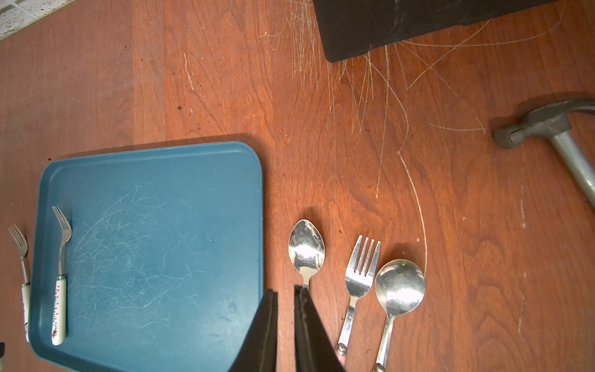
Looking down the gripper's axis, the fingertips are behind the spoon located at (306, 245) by 0.09 meters.
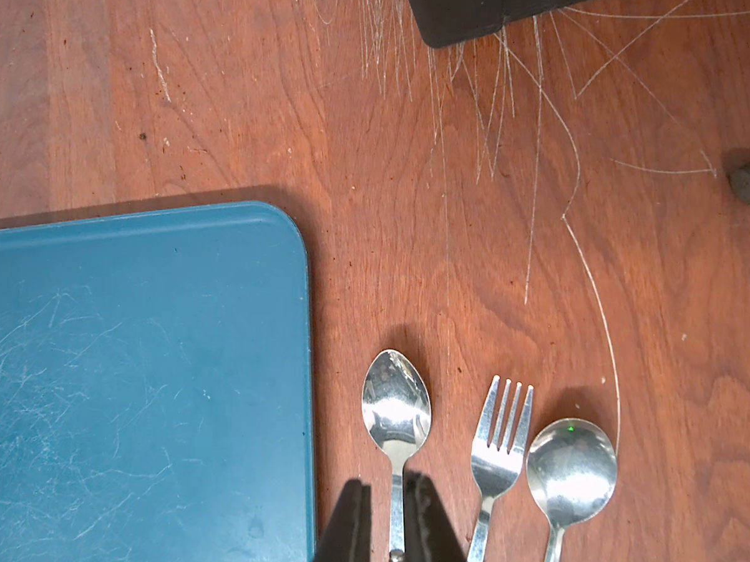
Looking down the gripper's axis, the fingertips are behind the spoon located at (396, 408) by 0.09 meters.
